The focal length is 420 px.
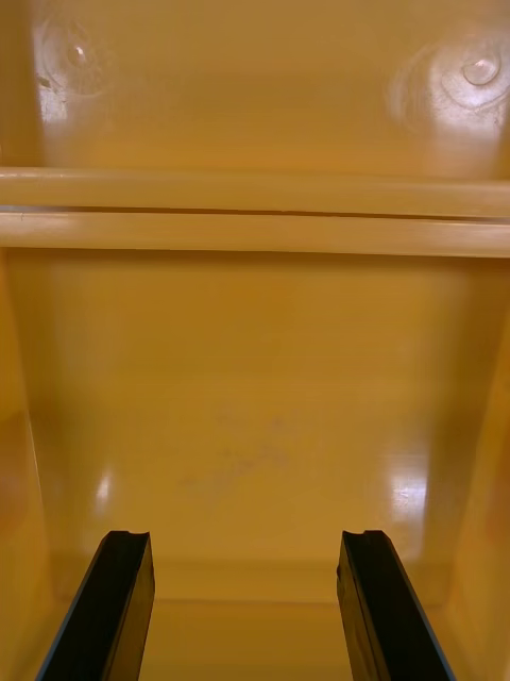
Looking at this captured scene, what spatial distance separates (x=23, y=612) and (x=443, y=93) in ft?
1.347

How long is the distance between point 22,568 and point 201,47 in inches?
13.21

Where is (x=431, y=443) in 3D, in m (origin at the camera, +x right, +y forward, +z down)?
(0.125, 0.281, 0.069)

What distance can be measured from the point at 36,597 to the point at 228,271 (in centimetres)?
26.8

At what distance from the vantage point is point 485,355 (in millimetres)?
263

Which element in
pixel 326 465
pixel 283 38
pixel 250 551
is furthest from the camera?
pixel 250 551

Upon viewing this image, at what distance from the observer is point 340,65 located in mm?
215

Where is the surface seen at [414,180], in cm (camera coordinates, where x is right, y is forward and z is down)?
(7.1, 17.4, -6.7)

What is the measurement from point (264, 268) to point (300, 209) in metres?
0.073

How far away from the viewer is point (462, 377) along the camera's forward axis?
0.267 m

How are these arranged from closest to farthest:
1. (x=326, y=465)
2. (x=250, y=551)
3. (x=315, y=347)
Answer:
(x=315, y=347) → (x=326, y=465) → (x=250, y=551)

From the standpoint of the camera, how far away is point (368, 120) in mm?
223

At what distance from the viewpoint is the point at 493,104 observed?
0.221 meters

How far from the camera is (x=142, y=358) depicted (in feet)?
0.860

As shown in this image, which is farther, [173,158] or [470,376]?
[470,376]

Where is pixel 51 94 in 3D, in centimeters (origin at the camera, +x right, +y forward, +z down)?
(-10.2, 21.8, -12.9)

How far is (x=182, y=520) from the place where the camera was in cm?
29.8

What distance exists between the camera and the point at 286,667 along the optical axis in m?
0.283

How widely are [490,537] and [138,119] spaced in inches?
13.07

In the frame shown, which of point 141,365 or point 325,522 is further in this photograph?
point 325,522

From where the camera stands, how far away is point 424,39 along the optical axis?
0.694 feet

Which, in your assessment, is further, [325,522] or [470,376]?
[325,522]

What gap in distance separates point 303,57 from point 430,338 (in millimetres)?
174
